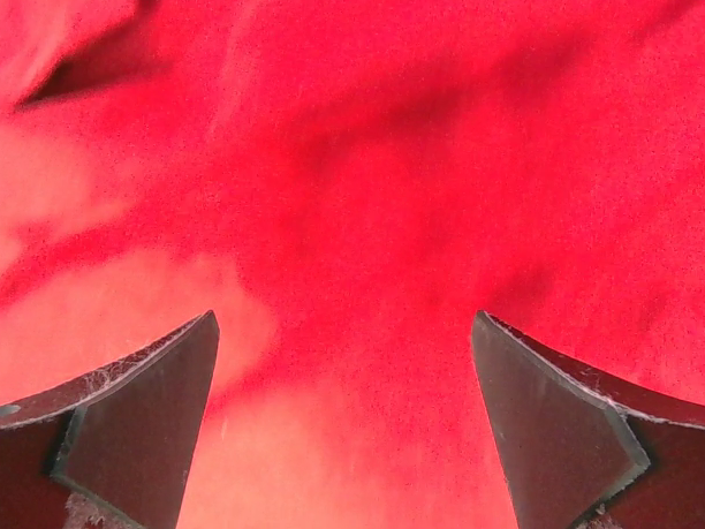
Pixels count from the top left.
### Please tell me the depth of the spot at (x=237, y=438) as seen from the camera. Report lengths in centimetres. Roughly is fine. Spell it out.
Twenty-one centimetres

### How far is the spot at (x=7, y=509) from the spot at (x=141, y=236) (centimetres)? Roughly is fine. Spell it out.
Thirteen centimetres

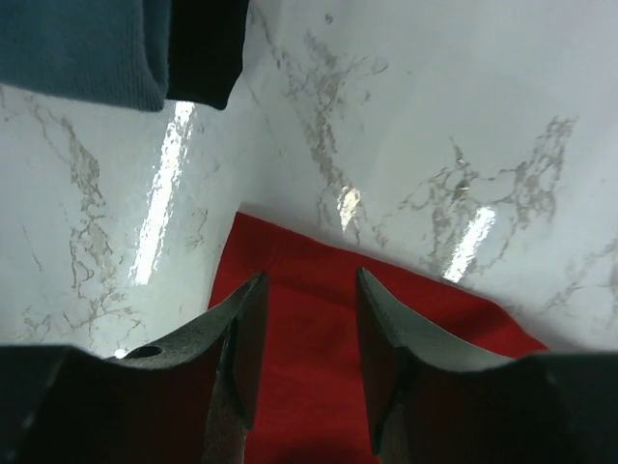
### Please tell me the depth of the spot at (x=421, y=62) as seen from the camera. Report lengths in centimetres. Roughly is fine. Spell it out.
Fifteen centimetres

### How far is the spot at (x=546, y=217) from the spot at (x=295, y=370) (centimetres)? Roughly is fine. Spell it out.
Fourteen centimetres

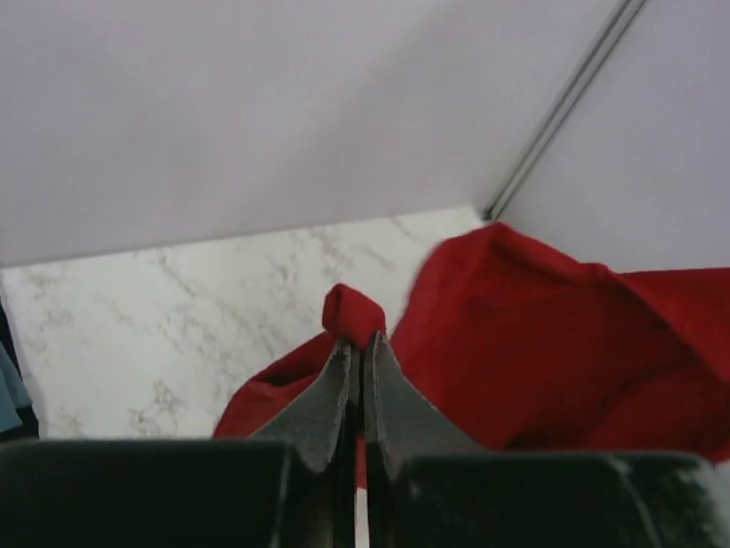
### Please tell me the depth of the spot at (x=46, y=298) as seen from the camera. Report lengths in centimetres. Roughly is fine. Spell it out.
Seventy centimetres

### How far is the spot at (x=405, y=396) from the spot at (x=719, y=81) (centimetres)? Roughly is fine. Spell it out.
Eighty-four centimetres

